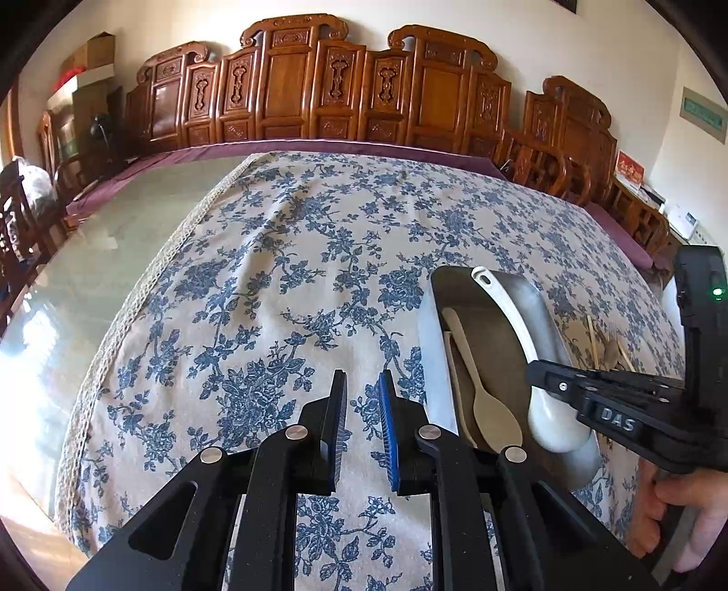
**Question:** Given the spot at (280, 277) and the spot at (271, 334), return the one farther from the camera.
**Answer:** spot at (280, 277)

**Question:** whether the spot at (486, 153) is farther from the viewer than the spot at (371, 441)
**Answer:** yes

**Question:** I want to know how far the spot at (295, 321) is from the camera. In meters, please. Leave out the unit.
**Answer:** 0.258

**Question:** How far into the scene is the spot at (144, 190), counting from the camera (meters)? Leave out the unit.
**Answer:** 0.461

**Question:** Give me the depth of the spot at (395, 86). In meters, please. Leave out the unit.
**Answer:** 0.955

